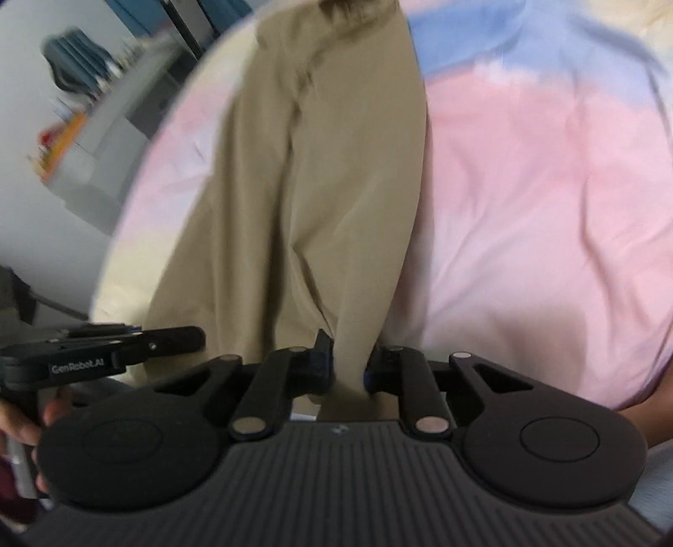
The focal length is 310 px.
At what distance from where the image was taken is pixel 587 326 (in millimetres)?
138

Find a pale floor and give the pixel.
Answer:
(50, 219)

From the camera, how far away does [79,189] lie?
89.4 cm

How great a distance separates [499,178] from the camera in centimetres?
19.7

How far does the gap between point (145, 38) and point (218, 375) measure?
2000mm

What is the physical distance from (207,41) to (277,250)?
5.424ft

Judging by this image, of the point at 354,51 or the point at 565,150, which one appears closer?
the point at 565,150

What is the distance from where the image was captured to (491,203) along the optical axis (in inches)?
7.61

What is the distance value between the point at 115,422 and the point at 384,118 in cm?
25.4

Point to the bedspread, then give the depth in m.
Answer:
(547, 189), 0.178 m

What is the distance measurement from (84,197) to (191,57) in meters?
1.129

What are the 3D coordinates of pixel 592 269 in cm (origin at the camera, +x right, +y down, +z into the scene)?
(15.2, 0.4, 14.5)

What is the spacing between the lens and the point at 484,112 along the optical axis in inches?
8.74

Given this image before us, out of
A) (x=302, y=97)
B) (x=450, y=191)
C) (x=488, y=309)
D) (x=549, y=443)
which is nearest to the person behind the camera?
(x=549, y=443)

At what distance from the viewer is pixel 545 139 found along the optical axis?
190 mm

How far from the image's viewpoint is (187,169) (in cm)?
37.4

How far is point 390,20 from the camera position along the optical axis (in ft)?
1.033

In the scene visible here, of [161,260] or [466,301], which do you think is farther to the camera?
[161,260]

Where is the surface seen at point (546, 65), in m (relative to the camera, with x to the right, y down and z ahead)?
(0.206, -0.200, 0.219)
